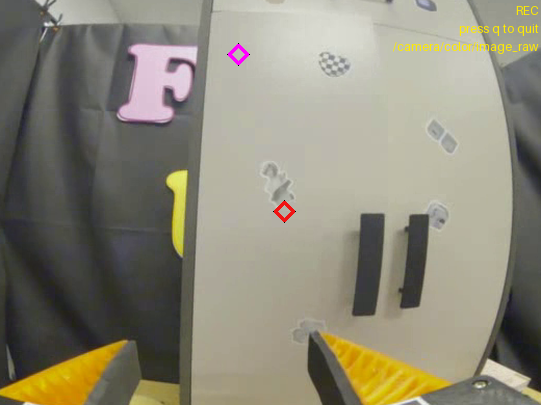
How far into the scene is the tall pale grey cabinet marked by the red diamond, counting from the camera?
Approximately 0.446 metres.
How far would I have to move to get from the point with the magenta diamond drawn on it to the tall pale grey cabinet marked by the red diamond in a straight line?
Approximately 0.272 metres.
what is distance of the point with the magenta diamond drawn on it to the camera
Approximately 0.452 metres.
